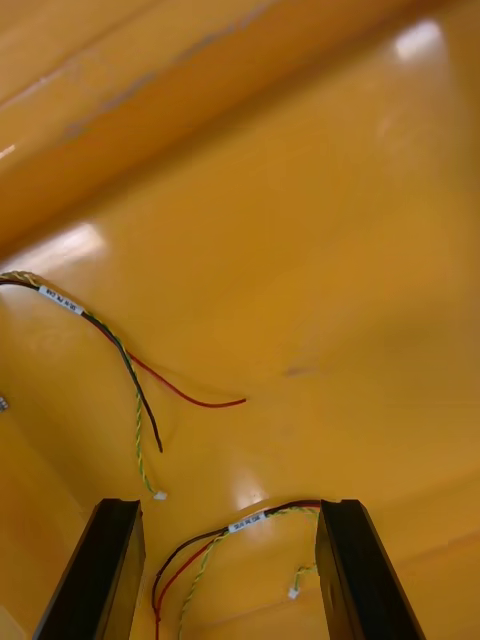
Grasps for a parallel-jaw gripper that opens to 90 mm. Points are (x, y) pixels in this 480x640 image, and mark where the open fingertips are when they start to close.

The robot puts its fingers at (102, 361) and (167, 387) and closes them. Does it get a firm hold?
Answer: No

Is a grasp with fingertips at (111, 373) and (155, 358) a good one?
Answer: Yes

